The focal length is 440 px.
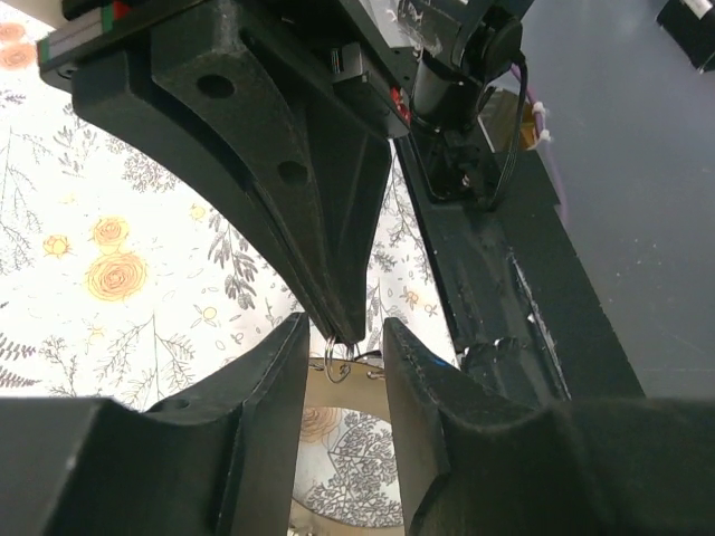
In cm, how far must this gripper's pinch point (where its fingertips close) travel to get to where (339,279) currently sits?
1.7

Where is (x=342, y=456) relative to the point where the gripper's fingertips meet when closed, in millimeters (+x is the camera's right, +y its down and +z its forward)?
(-3, 97, 123)

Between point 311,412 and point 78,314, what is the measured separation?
177 millimetres

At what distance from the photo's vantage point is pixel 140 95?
0.327 ft

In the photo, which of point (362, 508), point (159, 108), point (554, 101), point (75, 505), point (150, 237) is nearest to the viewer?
point (75, 505)

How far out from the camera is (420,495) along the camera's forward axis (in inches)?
2.70

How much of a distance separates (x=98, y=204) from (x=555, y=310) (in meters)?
0.37

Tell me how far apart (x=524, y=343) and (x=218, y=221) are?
25.1cm

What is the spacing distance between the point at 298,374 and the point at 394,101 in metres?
0.10

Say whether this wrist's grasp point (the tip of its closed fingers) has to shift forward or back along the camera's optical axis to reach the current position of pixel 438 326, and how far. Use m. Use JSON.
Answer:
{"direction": "forward", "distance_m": 0.168}

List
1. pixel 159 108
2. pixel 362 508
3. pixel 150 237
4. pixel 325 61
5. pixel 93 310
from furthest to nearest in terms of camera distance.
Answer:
1. pixel 150 237
2. pixel 93 310
3. pixel 362 508
4. pixel 325 61
5. pixel 159 108

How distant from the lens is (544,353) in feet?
1.03

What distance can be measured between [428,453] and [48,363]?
0.31 meters

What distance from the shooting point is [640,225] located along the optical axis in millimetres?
377

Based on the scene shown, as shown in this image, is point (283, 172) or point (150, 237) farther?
point (150, 237)

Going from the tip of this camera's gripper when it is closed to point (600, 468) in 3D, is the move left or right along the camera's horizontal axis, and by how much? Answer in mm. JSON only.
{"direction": "right", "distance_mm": 19}

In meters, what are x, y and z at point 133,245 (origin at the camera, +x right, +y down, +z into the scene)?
(-0.164, -0.021, 0.333)

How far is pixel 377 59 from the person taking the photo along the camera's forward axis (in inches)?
5.43

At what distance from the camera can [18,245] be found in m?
0.33

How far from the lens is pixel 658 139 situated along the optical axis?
43.0 cm

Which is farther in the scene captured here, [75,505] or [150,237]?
[150,237]

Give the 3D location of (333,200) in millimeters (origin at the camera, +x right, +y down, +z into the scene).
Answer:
(-5, -25, 155)

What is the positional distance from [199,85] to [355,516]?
248 millimetres

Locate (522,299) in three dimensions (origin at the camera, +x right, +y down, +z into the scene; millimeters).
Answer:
(133, 21, 335)

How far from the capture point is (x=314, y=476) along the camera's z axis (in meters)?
0.27

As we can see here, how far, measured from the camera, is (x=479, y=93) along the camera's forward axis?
1.207 feet

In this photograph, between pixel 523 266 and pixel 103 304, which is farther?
pixel 523 266
